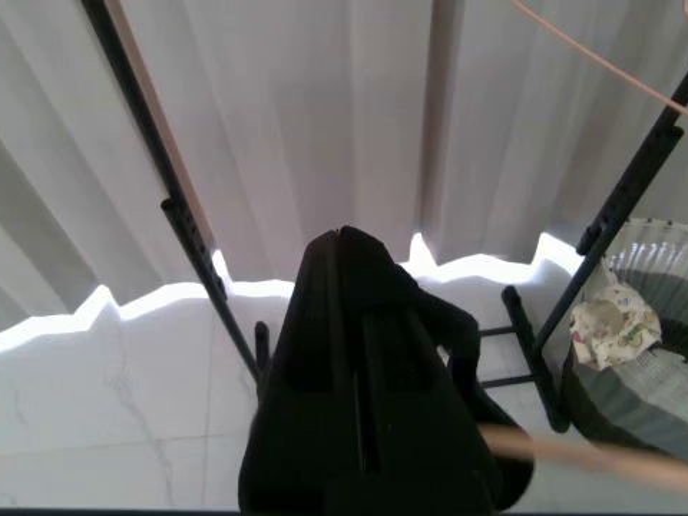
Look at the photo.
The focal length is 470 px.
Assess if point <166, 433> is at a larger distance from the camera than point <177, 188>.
yes
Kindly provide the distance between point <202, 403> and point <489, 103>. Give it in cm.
102.2 cm
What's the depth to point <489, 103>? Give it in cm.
101.0 cm
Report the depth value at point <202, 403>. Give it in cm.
123.6 cm
